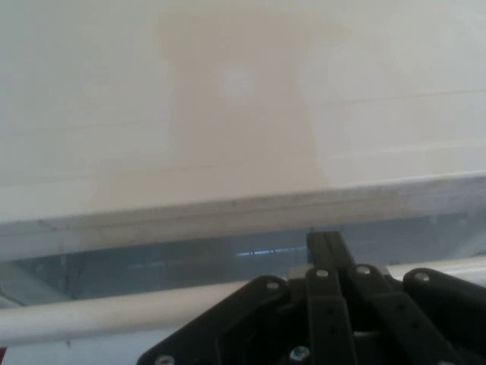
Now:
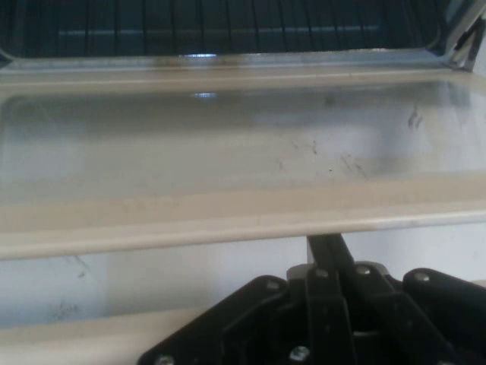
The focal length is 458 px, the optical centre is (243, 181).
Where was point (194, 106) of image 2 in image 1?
hidden
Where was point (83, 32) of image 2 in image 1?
[143, 265]
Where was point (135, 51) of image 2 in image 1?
[183, 278]
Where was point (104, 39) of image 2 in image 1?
[159, 270]
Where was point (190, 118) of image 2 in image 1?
hidden
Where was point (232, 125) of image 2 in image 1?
hidden
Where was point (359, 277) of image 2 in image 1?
on the gripper
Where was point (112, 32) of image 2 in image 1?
[165, 263]
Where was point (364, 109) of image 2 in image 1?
hidden
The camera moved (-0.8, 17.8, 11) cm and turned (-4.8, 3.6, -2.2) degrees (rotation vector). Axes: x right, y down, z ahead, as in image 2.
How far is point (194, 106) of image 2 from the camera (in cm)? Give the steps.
In image 1: hidden, so can't triangulate
Depth by eye ~ 40.2 cm
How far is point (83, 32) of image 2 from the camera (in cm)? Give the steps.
In image 1: (143, 265)
Lens distortion: small
Corrected for the turn = (143, 265) rotated by (4.8, -3.6, 2.2) degrees = (111, 222)
Parallax in y = 222 - 32 = 190 px
Pixels from centre = 222 - 181 = 41 px
Depth = (focal length * move down - pixels from centre * move ahead) / parallax = (458 * 17.8 - 41 * 11) / 190 = (8152.4 - 451) / 190 = 7701.4 / 190 = 40.5 cm
